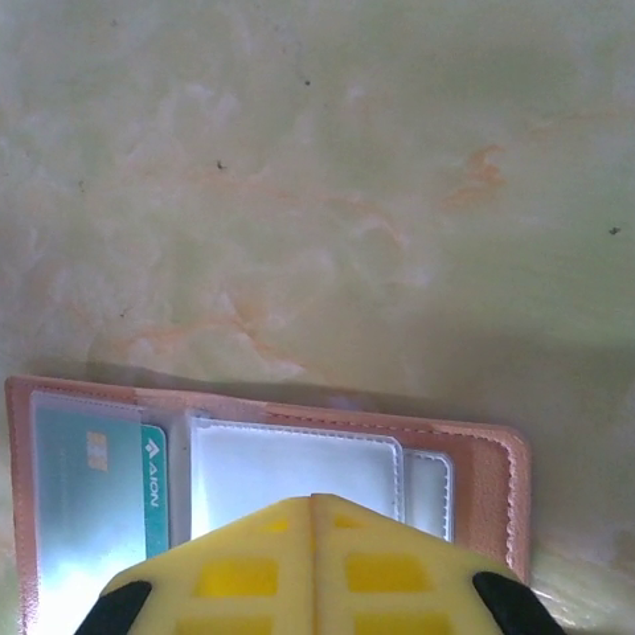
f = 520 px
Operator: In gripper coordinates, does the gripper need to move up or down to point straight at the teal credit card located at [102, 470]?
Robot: down
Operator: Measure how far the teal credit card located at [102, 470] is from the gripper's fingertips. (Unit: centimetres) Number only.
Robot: 8.2
